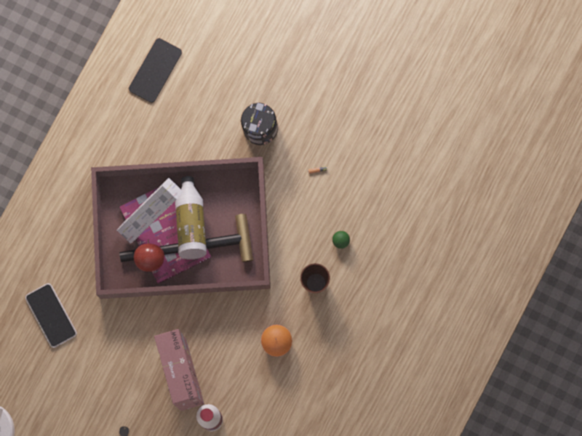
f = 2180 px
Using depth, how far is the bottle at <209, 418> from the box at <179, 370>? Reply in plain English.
Close to 0.13 m.
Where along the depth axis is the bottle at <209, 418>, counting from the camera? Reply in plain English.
About 4.88 m.
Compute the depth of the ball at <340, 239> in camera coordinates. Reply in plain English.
5.05 m or so.
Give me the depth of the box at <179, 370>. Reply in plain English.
Depth: 4.84 m.
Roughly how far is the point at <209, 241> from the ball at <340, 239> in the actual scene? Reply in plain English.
Close to 0.31 m.
